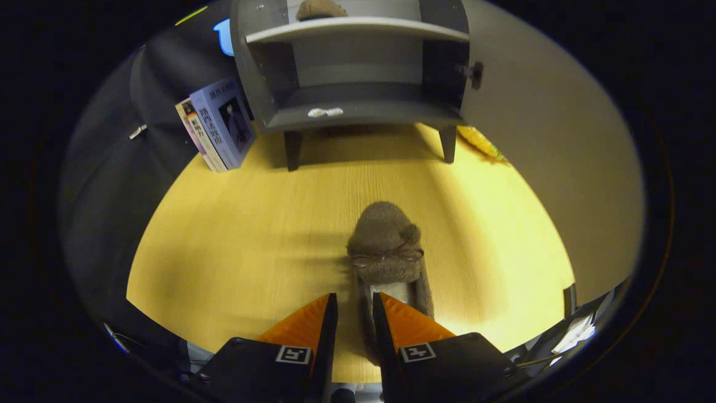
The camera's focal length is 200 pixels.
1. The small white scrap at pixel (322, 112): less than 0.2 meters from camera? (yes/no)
no
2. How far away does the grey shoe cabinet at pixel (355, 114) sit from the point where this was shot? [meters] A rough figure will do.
It's 0.29 meters away.
